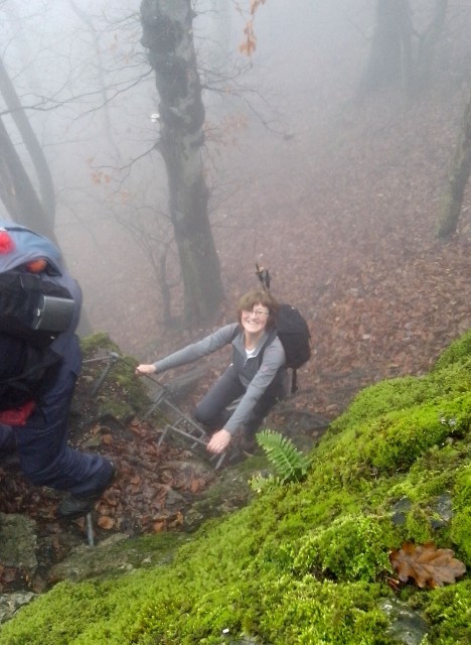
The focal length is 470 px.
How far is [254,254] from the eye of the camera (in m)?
13.0

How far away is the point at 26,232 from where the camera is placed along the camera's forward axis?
316 centimetres

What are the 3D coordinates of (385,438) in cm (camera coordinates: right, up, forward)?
(64, -49, 198)

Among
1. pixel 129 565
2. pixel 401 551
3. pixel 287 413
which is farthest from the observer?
pixel 287 413

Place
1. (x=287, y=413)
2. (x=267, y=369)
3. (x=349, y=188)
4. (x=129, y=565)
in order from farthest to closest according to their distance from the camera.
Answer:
(x=349, y=188) → (x=287, y=413) → (x=267, y=369) → (x=129, y=565)

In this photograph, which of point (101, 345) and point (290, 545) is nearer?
point (290, 545)

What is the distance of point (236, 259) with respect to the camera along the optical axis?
13.2m

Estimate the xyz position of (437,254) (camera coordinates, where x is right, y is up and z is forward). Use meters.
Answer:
(3.84, 1.29, 8.92)

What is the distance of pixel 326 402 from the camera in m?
7.00

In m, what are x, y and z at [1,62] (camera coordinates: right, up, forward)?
(-7.45, 8.25, 14.91)

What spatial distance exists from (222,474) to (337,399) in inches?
112

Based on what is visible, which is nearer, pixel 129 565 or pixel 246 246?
pixel 129 565

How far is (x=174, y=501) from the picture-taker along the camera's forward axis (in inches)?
163

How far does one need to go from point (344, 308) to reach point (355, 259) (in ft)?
6.67

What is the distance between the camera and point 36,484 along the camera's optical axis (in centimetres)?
364

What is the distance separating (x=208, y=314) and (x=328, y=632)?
31.7 feet

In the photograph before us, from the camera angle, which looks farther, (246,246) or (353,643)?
(246,246)

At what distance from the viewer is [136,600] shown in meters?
1.98

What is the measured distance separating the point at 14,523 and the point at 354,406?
8.87 ft

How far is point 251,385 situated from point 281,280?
21.9ft

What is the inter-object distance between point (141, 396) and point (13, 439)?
1672 millimetres

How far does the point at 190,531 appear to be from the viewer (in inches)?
134

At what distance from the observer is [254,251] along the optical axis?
517 inches
